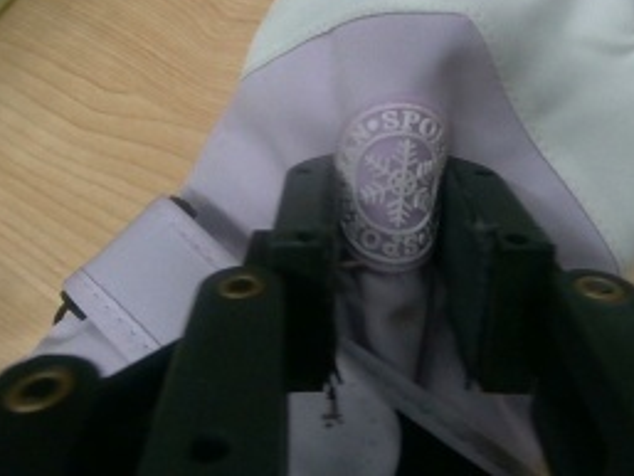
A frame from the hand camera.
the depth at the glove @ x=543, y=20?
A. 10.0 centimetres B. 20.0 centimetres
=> A. 10.0 centimetres
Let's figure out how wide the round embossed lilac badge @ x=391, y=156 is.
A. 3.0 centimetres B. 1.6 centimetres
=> B. 1.6 centimetres
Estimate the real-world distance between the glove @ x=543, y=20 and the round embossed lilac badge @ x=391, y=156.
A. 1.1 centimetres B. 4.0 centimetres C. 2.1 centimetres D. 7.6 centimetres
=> B. 4.0 centimetres
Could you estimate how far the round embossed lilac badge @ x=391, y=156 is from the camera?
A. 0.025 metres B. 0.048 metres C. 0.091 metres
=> C. 0.091 metres
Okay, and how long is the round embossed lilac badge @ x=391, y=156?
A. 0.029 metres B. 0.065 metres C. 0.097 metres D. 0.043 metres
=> A. 0.029 metres
